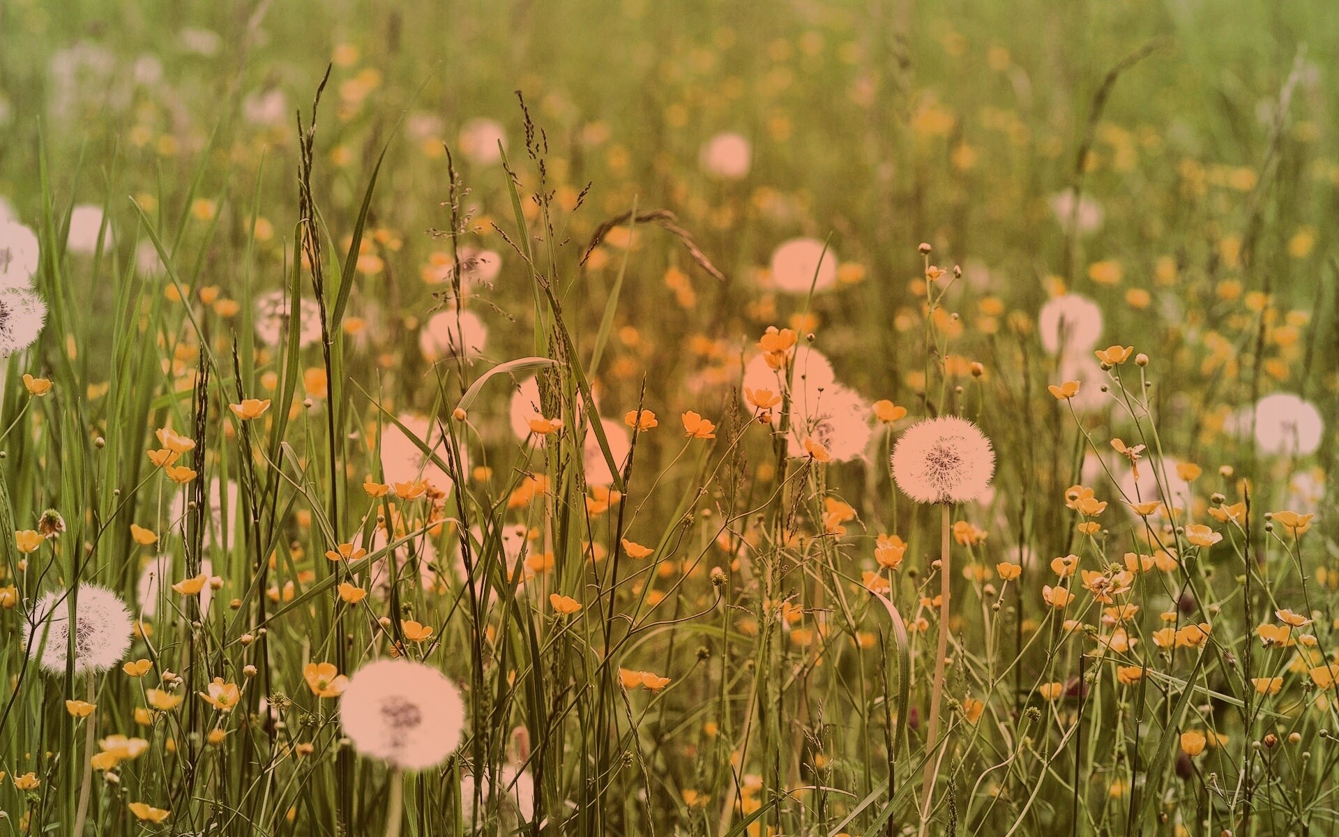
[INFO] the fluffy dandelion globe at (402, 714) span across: 46 millimetres
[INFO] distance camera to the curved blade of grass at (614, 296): 707 millimetres
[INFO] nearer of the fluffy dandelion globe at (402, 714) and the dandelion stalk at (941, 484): the fluffy dandelion globe
